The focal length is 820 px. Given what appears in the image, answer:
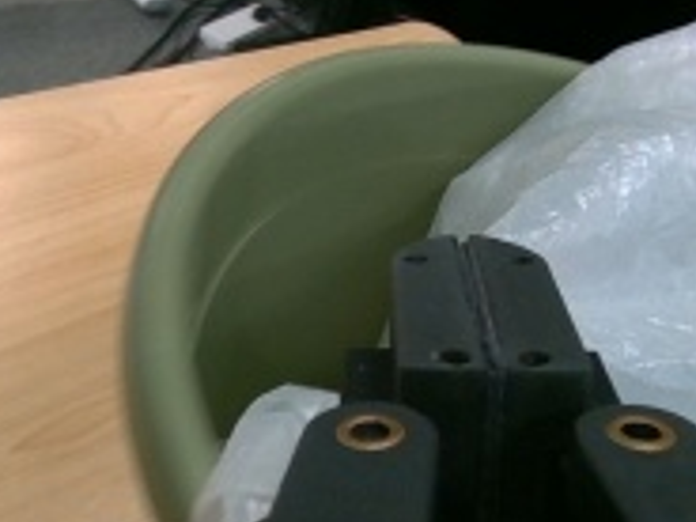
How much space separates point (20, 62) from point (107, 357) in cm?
137.5

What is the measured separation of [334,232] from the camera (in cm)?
22.0

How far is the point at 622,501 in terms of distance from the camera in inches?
2.57

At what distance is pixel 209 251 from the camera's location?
0.160m

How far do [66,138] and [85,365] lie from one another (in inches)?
6.41

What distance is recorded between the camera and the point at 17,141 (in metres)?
0.456

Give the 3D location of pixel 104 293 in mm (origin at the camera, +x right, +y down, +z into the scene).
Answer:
(-112, 16, 391)

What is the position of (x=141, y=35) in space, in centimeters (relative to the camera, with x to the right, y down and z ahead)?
(-41.5, -45.5, 175.6)

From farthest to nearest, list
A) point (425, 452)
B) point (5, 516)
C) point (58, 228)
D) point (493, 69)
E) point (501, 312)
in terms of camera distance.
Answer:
point (58, 228)
point (5, 516)
point (493, 69)
point (501, 312)
point (425, 452)

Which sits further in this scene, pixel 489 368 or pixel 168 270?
pixel 168 270

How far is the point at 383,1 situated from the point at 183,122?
1.276 meters

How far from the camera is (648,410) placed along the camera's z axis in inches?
3.09

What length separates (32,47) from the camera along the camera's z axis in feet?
5.335

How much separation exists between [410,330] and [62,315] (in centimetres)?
31.3

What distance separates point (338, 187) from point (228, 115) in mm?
51

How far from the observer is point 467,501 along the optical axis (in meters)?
0.086

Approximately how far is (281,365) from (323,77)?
79 millimetres

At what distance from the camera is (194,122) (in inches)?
20.14

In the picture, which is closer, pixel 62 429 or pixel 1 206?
pixel 62 429

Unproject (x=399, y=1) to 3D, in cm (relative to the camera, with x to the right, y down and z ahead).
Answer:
(10.7, -52.0, 170.2)

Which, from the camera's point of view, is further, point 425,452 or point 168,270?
point 168,270

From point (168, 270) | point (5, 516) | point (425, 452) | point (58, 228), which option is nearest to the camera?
point (425, 452)

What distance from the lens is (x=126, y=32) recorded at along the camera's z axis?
5.763ft
